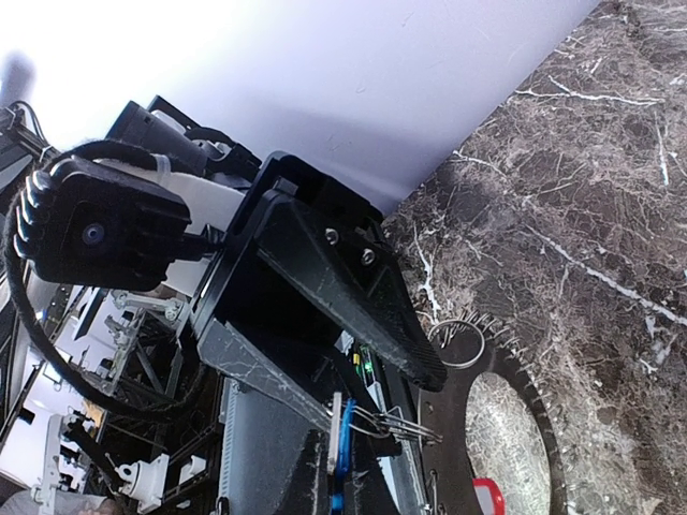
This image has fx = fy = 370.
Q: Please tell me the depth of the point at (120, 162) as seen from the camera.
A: 10.5 cm
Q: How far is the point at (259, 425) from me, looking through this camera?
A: 60.9 cm
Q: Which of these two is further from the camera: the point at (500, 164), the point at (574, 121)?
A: the point at (500, 164)
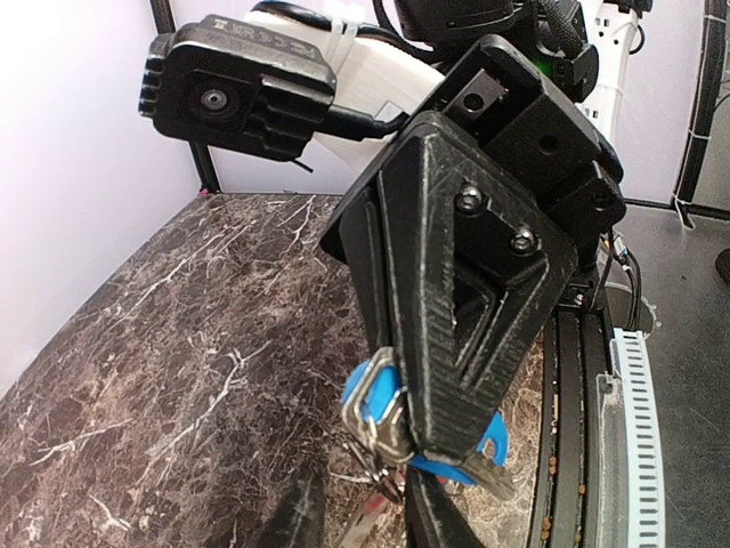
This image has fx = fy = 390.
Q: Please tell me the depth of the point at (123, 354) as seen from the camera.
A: 46.5 cm
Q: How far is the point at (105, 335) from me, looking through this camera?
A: 50.1 cm
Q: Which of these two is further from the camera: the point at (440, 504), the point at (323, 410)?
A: the point at (323, 410)
